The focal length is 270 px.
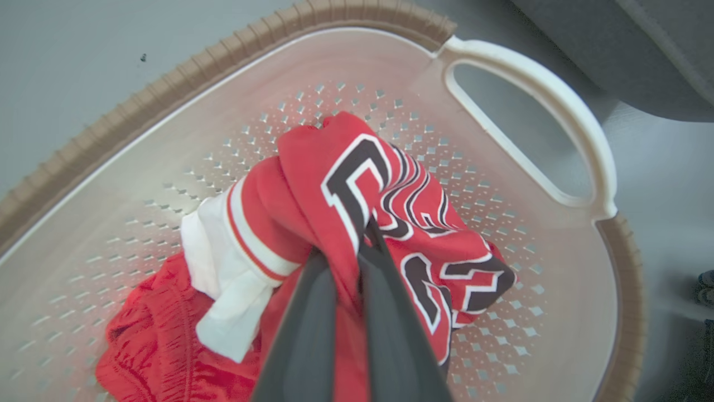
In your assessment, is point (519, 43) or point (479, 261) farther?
point (519, 43)

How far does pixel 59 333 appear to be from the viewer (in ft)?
0.480

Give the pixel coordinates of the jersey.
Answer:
(363,167)

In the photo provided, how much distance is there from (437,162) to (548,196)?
6.9 centimetres

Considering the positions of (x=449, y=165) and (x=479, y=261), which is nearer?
(x=479, y=261)

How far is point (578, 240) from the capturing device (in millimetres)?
141

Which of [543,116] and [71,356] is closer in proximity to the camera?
[71,356]

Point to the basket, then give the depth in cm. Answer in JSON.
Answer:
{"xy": [167, 139], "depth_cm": 13.2}

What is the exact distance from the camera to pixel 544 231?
15.6 centimetres

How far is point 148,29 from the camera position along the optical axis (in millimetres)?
265

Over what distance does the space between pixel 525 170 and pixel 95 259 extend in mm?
245

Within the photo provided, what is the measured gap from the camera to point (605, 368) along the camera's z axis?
0.119 m

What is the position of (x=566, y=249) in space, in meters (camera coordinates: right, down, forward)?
(0.114, 0.032, 0.147)

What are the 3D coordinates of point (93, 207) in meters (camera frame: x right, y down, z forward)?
(-0.127, 0.008, 0.126)

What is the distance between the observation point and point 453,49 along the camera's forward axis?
127 mm

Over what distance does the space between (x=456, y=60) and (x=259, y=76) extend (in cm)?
9.8

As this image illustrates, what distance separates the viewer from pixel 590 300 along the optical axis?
5.32 inches

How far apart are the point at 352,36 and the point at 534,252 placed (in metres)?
0.162

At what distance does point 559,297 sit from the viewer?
0.149m
